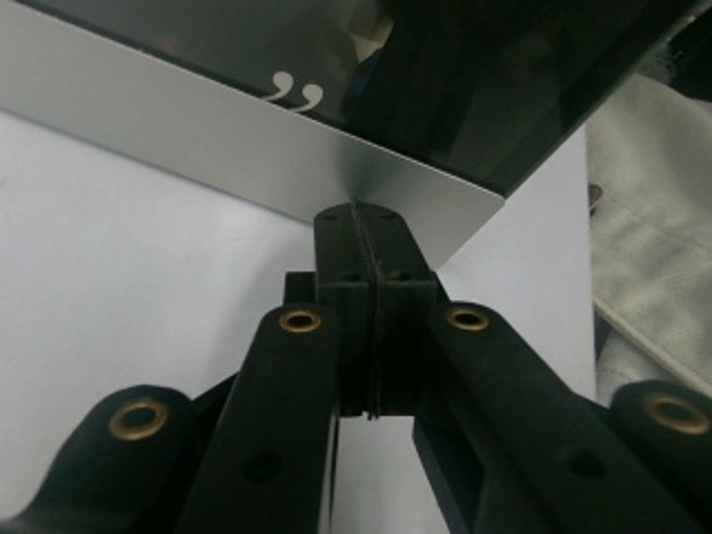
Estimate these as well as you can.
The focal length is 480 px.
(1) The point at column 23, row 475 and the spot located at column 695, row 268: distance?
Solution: around 18.8 cm
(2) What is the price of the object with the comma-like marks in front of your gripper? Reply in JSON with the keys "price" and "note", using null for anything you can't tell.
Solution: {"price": null, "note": "I can't tell its price from the photo."}
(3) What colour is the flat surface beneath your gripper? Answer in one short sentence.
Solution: The flat surface is white.
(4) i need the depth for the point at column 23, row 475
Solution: around 8.2 cm
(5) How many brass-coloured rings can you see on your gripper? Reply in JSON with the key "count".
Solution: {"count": 4}
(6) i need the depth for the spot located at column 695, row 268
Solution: around 16.0 cm
